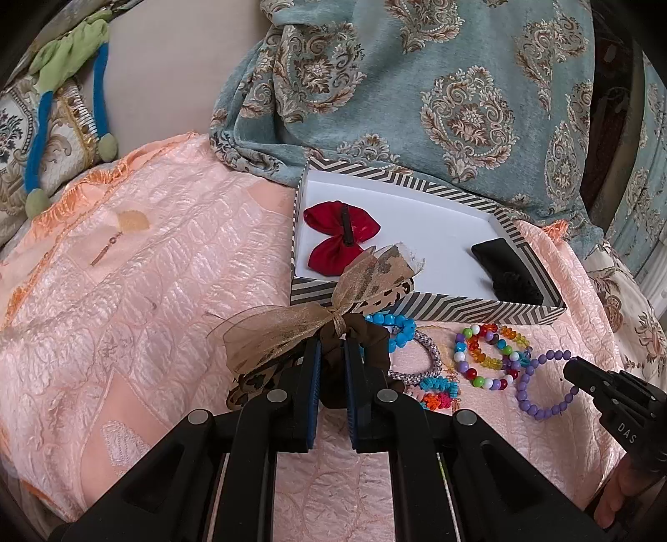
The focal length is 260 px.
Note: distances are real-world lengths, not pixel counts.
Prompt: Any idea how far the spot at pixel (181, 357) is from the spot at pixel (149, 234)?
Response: About 17 cm

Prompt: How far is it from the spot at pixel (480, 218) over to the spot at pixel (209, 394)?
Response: About 45 cm

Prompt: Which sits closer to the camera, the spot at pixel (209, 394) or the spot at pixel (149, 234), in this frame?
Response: The spot at pixel (209, 394)

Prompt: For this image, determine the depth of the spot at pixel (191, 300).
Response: About 17 cm

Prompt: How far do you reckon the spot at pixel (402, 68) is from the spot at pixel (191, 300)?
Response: About 49 cm

